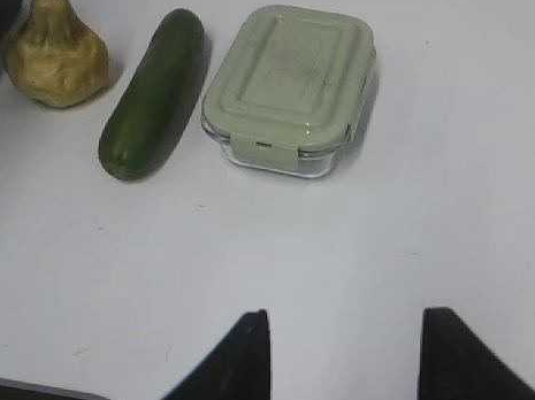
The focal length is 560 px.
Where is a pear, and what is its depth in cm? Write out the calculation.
Location: (55, 56)
Opposite edges: (16, 86), (88, 26)
Size in pixels = sqrt((88 - 16)**2 + (86 - 26)**2) = 94 px
Real size ~ 6.9 cm
Depth = focal length * real size / size in pixels = 560 * 6.9 / 94 = 41.1 cm
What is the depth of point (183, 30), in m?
0.452
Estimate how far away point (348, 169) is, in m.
0.435
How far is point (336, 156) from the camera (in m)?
0.402
